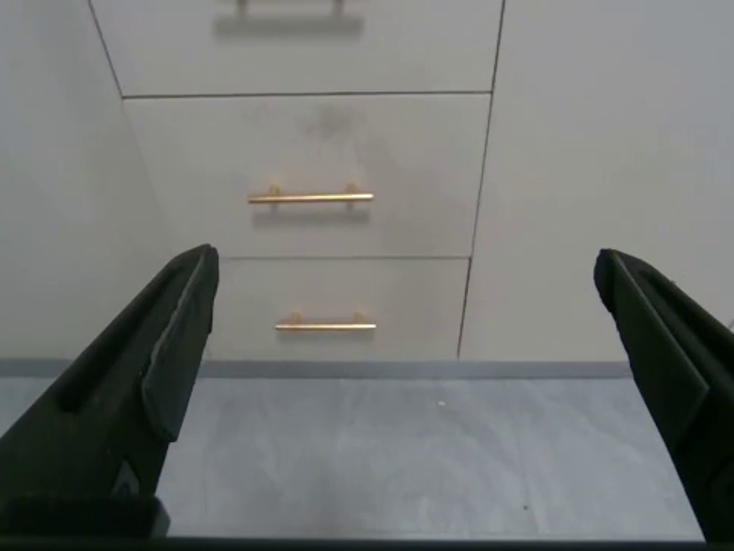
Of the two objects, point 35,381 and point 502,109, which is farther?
point 35,381

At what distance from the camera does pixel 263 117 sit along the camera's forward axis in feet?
1.83

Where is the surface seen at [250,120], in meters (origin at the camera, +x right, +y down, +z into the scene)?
(-0.131, -0.174, 0.560)

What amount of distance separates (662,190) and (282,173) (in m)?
0.46

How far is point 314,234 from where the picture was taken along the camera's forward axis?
26.07 inches

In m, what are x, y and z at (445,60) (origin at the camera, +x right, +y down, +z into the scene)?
(0.081, -0.221, 0.512)

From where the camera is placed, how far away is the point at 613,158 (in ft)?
1.89

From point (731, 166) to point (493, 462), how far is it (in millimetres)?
501

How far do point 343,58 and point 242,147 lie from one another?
0.16 m

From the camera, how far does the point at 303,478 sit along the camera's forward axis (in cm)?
74.2

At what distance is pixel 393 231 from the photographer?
65.2 cm

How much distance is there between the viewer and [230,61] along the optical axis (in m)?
0.52

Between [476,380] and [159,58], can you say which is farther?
[476,380]

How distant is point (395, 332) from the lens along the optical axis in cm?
78.3

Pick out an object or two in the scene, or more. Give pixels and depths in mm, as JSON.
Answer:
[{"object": "drawers", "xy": [312, 195], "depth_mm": 621}]

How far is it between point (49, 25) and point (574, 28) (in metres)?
0.51

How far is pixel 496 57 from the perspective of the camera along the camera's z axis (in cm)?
51.1
